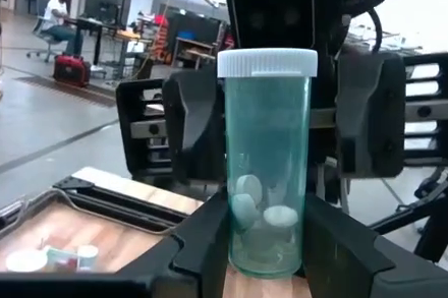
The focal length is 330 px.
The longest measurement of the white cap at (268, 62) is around 1.0 inches.
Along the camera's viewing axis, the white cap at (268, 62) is 3.3 inches out.
